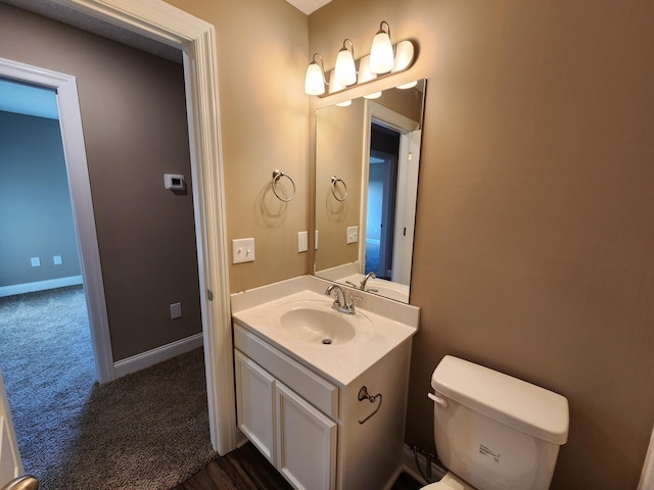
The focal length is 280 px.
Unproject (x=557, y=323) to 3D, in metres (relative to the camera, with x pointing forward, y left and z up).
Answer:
(0.98, -0.81, -0.28)

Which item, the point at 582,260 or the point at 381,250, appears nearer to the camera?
the point at 582,260

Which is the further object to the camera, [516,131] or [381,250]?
[381,250]

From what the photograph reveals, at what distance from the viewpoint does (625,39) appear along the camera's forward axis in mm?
792

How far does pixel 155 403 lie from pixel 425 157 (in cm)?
223

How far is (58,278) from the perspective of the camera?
4148 millimetres

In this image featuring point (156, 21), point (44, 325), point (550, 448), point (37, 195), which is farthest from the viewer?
point (37, 195)

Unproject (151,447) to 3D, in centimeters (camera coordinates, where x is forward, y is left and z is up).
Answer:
(154, 97, -112)

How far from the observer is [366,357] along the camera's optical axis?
1.05 m

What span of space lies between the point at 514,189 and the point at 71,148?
244 centimetres

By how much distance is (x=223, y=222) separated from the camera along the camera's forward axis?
52.3 inches

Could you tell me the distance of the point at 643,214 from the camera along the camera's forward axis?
0.81 metres

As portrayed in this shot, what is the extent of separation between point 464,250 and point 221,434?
61.4 inches

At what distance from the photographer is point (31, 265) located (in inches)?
154

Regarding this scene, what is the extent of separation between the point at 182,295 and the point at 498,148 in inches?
96.5

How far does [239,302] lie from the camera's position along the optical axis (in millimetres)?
1459

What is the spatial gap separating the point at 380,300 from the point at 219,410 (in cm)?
104

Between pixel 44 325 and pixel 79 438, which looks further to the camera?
pixel 44 325

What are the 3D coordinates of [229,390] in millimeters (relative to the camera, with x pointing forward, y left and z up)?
(1496, 526, -785)

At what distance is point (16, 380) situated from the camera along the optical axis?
80.0 inches

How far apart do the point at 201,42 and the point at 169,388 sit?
2160 mm

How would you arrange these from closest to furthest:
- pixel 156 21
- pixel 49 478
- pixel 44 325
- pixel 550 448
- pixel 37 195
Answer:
pixel 550 448
pixel 156 21
pixel 49 478
pixel 44 325
pixel 37 195

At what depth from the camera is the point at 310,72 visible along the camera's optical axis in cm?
145
